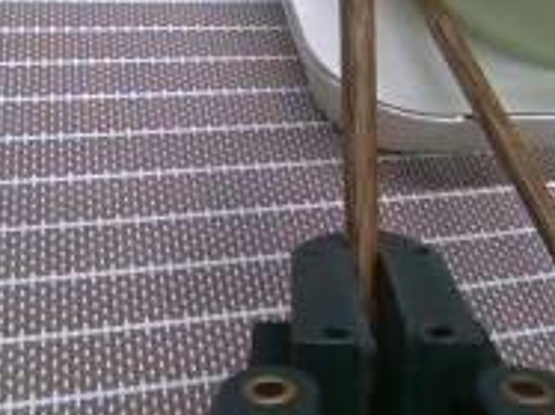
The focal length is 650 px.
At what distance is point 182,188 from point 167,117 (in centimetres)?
2.2

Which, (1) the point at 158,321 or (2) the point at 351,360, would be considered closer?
(2) the point at 351,360

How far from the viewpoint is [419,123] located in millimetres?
145

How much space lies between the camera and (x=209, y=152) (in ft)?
0.508

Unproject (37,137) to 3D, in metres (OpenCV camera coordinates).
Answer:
(-0.055, -0.016, 0.150)

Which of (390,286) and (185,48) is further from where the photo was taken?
(185,48)

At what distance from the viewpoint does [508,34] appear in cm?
17.5

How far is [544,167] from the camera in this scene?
166mm

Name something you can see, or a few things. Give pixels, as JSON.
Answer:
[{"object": "brown wooden chopstick", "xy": [354, 60]}]

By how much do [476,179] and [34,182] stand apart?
0.105m

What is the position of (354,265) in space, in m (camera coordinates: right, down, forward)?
(0.013, 0.010, 0.106)

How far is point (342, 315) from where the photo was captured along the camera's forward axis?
0.084 meters

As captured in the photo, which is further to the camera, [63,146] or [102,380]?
[63,146]

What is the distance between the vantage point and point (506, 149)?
13.2 cm

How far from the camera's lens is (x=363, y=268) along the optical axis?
0.105 meters

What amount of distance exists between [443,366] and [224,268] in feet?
0.222

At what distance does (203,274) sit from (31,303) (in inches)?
1.34

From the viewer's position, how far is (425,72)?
17.9 centimetres
